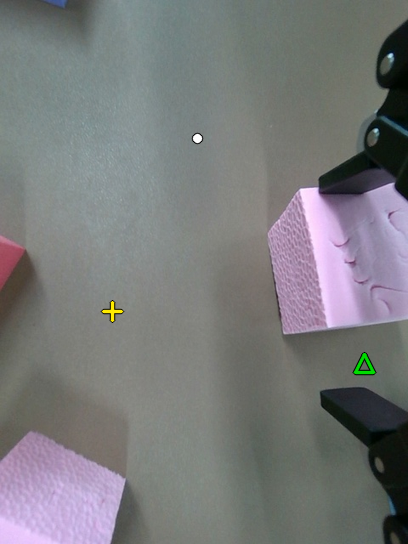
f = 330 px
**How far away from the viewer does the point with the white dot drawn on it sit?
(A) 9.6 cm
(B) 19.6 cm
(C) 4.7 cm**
B

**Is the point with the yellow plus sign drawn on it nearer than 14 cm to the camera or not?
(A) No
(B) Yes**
A

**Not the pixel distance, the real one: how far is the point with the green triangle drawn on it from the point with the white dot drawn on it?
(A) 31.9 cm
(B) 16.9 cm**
B

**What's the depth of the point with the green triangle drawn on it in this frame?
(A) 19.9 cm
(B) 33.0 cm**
A

